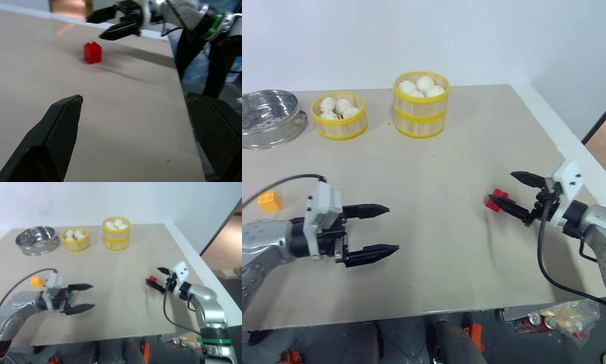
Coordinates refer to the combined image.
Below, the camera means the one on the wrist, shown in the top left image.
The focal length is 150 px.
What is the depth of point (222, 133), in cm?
6.6
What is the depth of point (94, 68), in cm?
34.2
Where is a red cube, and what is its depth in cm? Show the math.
Location: (93, 52)
Opposite edges: (92, 41), (92, 63)
Span in the image = 63 - 41 = 22 px
Real span ≈ 5.3 cm
Depth = focal length · real span / span in the image = 150 · 5.3 / 22 = 36.1 cm
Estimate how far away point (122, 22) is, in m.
0.324
